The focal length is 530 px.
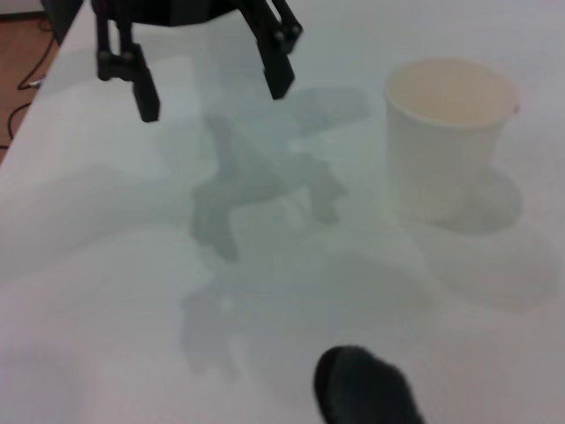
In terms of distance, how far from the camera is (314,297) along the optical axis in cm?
31.6

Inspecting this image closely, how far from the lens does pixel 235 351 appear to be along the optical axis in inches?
11.49

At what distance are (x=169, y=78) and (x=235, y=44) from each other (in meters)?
0.084

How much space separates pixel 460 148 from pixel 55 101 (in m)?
0.346

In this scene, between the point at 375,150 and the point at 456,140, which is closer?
the point at 456,140

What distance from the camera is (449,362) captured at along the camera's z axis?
0.286 metres

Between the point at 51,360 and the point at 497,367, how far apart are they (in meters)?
0.237

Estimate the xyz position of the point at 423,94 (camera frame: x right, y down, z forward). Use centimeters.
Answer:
(8.4, -7.4, 33.5)

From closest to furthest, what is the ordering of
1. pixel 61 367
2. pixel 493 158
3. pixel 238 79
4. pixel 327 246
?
pixel 61 367 → pixel 327 246 → pixel 493 158 → pixel 238 79

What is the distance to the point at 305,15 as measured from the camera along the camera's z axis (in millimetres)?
581

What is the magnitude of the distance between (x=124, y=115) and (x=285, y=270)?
0.216m

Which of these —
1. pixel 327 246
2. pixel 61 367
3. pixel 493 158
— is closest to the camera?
pixel 61 367

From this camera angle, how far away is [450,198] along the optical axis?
34.9 centimetres

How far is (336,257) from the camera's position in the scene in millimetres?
338

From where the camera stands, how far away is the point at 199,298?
1.037 feet

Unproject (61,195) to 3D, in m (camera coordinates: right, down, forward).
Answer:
(-0.160, -0.013, 0.381)

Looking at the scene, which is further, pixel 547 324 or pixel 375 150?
pixel 375 150

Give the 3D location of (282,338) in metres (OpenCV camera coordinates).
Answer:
(-0.004, 0.070, 0.297)

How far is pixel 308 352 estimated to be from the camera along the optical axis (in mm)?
291

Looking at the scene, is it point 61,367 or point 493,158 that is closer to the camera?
point 61,367

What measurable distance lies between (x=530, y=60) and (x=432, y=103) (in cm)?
23.3

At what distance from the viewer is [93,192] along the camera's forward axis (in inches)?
15.06

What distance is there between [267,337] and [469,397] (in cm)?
10.9
